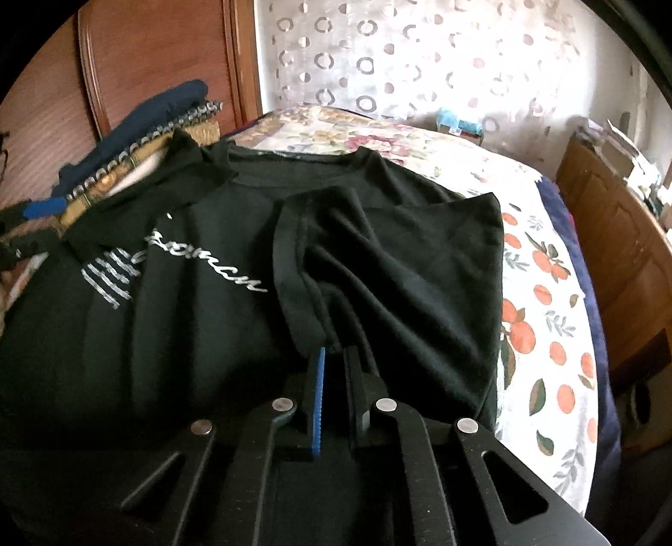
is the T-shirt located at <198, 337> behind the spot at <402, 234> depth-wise no
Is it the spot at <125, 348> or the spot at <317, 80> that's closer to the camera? the spot at <125, 348>
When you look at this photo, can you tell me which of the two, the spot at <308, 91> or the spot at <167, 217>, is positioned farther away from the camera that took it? the spot at <308, 91>
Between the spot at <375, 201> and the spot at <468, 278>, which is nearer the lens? the spot at <468, 278>
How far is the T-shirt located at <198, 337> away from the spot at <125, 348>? 5.9 centimetres
